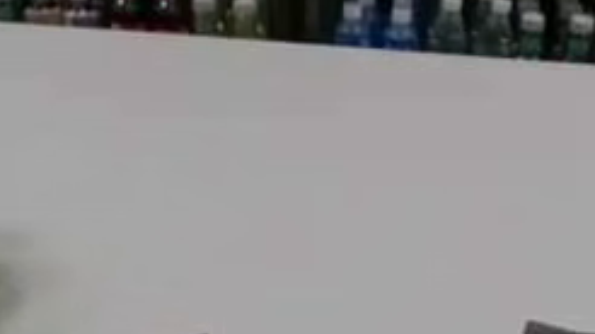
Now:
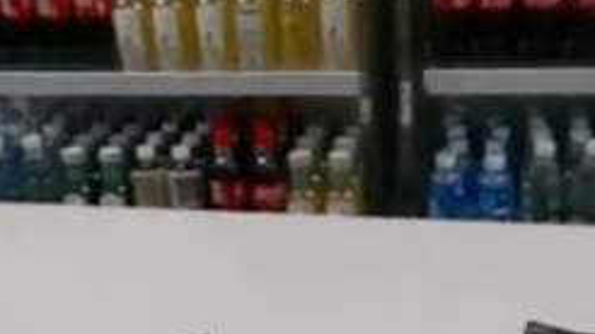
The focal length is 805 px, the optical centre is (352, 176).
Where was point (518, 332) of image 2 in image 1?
[398, 152]
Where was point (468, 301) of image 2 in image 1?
[352, 123]
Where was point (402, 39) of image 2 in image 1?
out of view
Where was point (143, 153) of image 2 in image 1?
out of view
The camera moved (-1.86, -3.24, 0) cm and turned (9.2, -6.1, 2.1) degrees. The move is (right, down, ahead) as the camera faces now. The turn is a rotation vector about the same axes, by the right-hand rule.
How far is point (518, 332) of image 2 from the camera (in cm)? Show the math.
Same point in image 1: (398, 152)
Lens distortion: small
Without the rotation = (398, 152) rotated by (-9.2, 6.1, -2.1) degrees = (487, 279)
Shift in y = 279 - 332 = -53 px
Pixels from centre = 279 - 176 = 103 px
Depth = (focal length * move down - pixels from centre * move ahead) / shift = (805 * (-3.24) - 103 * 0) / (-53) = (-2608.2 - 0) / (-53) = -2608.2 / (-53) = 49.2 cm
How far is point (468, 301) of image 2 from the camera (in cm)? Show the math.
Same point in image 1: (352, 123)
Lens distortion: small
Without the rotation = (352, 123) rotated by (-9.2, 6.1, -2.1) degrees = (439, 251)
Shift in y = 251 - 301 = -50 px
Pixels from centre = 251 - 176 = 75 px
Depth = (focal length * move down - pixels from centre * move ahead) / shift = (805 * (-3.24) - 75 * 0) / (-50) = (-2608.2 - 0) / (-50) = -2608.2 / (-50) = 52.2 cm
